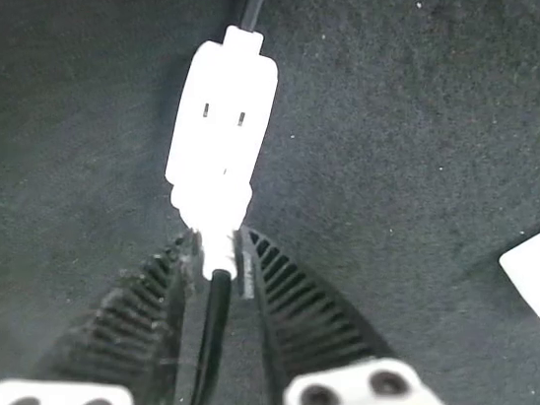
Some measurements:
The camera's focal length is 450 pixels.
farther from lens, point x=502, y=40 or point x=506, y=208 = point x=506, y=208
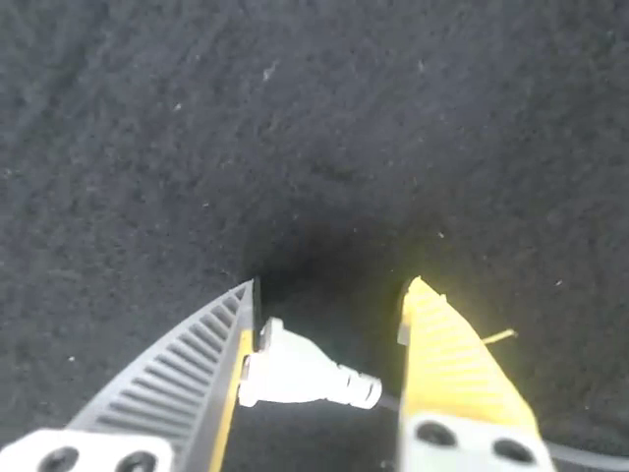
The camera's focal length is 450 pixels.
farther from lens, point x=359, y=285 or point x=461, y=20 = point x=359, y=285
